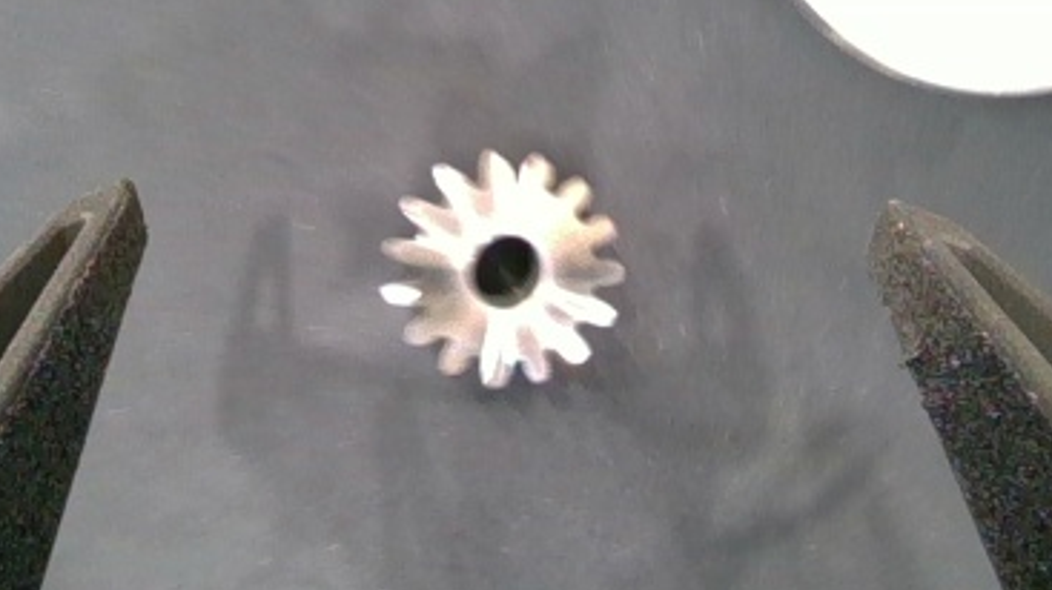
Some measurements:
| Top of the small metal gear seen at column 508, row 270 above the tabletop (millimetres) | 30 |
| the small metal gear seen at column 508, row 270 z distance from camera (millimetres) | 204 |
